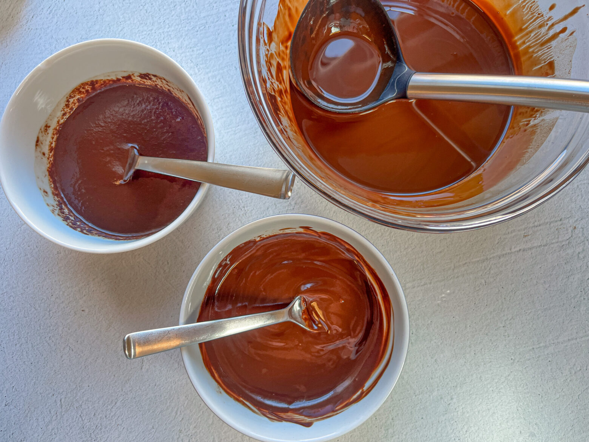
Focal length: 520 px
How wide do my fingers need to spread to hold the glossy melted chocolate near [291, 348]? In cm, please. Answer in a sentence.
The real width of the glossy melted chocolate near [291, 348] is roughly 11.3 cm.
